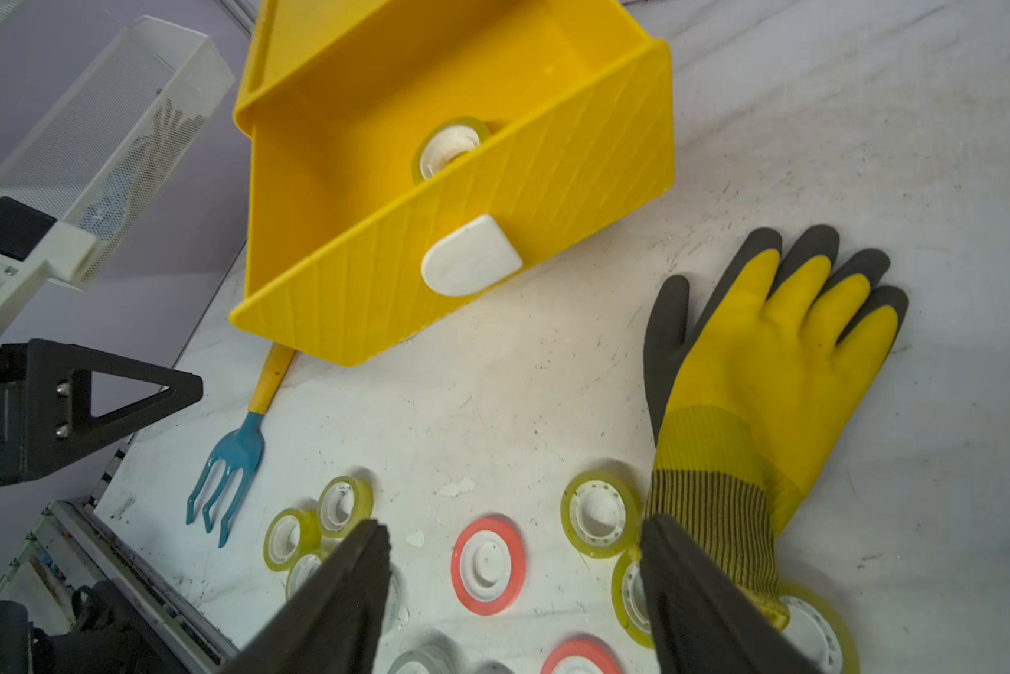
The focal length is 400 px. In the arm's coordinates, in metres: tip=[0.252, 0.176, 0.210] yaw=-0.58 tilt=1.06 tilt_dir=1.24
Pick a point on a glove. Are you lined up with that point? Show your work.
Glove: at (755, 387)
Where the gripper would land if lowered straight down: (639, 557)
Error right in the picture ≈ 0.084 m
Error up in the picture ≈ 0.079 m
Picture right, in the arm's axes = (cos(yaw), sin(yaw)) = (cos(-0.58), sin(-0.58)) = (0.836, -0.548)
Picture up, in the arm's axes = (-sin(yaw), cos(yaw)) = (0.548, 0.836)
Move = error right × picture right + error up × picture up = 0.084 × (0.836, -0.548) + 0.079 × (0.548, 0.836) = (0.114, 0.020) m
Target = tip + move = (0.252, 0.176) + (0.114, 0.020) = (0.366, 0.196) m
Length of the move = √(0.114² + 0.020²) = 0.116 m
Lined up (within 0.02 m)? 0.116 ≥ 0.02, so no
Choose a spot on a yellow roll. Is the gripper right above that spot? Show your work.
Yellow roll: at (290, 534)
Where the gripper would land if lowered straight down: (639, 557)
Error right in the picture ≈ -0.295 m
Error up in the picture ≈ 0.016 m
Picture right, in the arm's axes = (cos(yaw), sin(yaw)) = (cos(-0.58), sin(-0.58)) = (0.836, -0.548)
Picture up, in the arm's axes = (-sin(yaw), cos(yaw)) = (0.548, 0.836)
Move = error right × picture right + error up × picture up = -0.295 × (0.836, -0.548) + 0.016 × (0.548, 0.836) = (-0.238, 0.175) m
Target = tip + move = (0.252, 0.176) + (-0.238, 0.175) = (0.014, 0.351) m
Length of the move = √((-0.238)² + 0.175²) = 0.295 m
Lined up (within 0.02 m)? 0.295 ≥ 0.02, so no
